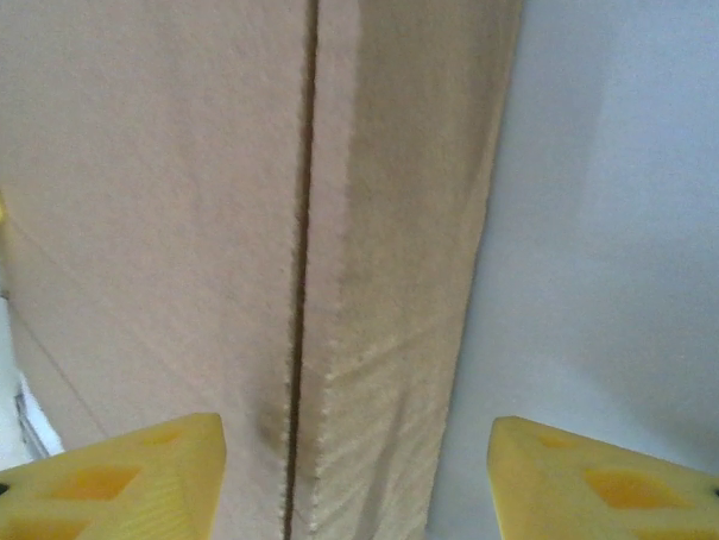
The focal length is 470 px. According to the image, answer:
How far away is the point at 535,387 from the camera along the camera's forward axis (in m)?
0.110

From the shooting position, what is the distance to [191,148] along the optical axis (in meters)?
0.093

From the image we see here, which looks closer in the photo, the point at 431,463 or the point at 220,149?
the point at 220,149

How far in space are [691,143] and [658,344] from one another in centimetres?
3.8

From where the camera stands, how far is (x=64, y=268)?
0.631 ft

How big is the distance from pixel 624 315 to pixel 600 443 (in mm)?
29

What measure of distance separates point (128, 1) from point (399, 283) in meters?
0.087

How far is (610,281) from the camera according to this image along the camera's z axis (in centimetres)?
9.5

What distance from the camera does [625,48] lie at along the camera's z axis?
8.5 cm

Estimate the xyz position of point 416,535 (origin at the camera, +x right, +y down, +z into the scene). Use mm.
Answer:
(18, 82, 144)

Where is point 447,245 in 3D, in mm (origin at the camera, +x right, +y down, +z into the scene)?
(18, -5, 96)

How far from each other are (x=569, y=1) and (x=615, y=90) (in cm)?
2.0

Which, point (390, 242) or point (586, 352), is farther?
point (586, 352)

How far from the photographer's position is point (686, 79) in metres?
0.080

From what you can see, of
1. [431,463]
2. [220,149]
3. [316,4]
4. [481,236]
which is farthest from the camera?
[431,463]

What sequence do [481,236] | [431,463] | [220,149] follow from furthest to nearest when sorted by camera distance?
[431,463], [481,236], [220,149]

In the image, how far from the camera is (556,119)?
9.5 centimetres

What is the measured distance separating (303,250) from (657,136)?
6.7 centimetres

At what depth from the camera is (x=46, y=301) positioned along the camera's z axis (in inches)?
9.13

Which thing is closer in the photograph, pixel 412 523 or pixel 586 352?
pixel 586 352

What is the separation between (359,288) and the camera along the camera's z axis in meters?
0.076

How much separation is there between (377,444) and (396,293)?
3.6 centimetres

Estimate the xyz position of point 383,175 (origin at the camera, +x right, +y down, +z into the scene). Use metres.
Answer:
(0.004, -0.015, 0.072)
